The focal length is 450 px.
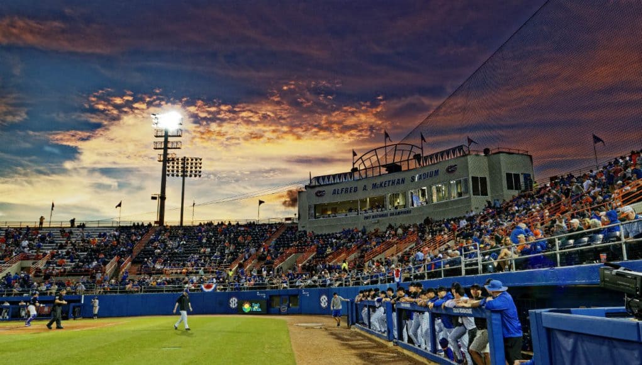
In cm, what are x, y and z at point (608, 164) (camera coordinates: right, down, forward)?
(1651, -103, 2589)

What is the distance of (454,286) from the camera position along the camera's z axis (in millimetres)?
10195

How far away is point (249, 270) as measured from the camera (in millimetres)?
46000

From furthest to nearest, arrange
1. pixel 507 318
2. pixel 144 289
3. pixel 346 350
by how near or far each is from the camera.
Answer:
pixel 144 289 → pixel 346 350 → pixel 507 318

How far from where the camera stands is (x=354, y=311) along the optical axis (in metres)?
23.6

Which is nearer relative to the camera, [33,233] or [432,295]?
[432,295]

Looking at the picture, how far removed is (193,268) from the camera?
148 feet

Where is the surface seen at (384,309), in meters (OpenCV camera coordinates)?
(2.36, 4.74, 16.77)

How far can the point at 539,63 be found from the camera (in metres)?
26.7

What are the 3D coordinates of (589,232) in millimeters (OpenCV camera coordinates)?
(7633, 1421, 12812)

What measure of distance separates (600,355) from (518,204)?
2974 centimetres

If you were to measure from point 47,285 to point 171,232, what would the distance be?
18.0 metres

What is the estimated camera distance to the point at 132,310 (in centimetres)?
3734

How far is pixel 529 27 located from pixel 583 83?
571 centimetres

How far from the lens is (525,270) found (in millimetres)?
13305

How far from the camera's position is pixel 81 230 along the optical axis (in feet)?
186

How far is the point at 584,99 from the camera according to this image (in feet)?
81.7

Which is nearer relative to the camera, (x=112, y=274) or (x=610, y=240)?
(x=610, y=240)

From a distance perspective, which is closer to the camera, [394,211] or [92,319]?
[92,319]

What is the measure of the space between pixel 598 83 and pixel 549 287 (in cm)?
1452

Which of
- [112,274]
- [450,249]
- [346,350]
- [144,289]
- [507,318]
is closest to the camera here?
[507,318]

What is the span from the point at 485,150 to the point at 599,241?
32858 millimetres

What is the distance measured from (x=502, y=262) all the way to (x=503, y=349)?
25.0 feet
